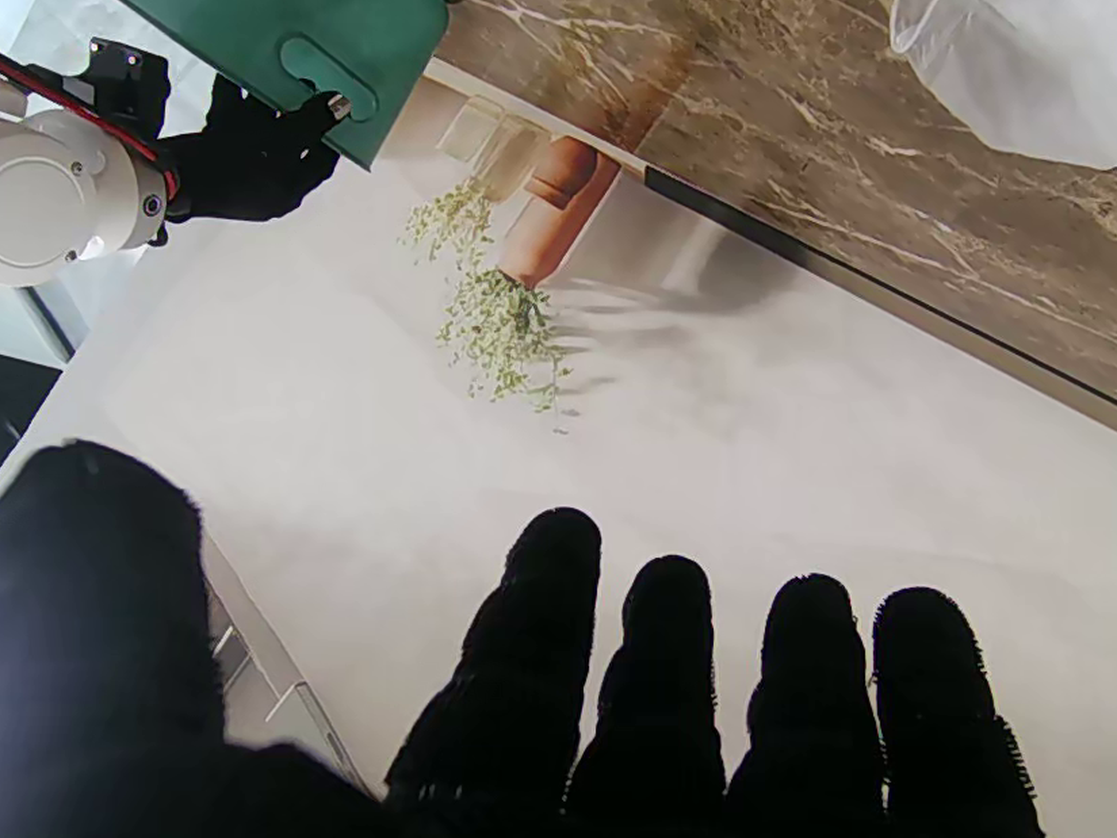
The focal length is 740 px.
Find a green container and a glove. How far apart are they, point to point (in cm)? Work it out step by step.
Green container: pixel (299, 3), depth ~ 50.3 cm
Glove: pixel (257, 159), depth ~ 49.4 cm
Offset across the image ~ 11.3 cm
Depth offset = 50.3 - 49.4 = 0.9 cm
Distance = sqrt(offset across the image**2 + depth offset**2) = sqrt(11.3**2 + 0.9**2) = 11.3 cm
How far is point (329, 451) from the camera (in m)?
0.838
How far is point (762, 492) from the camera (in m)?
0.616
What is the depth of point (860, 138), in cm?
34.8
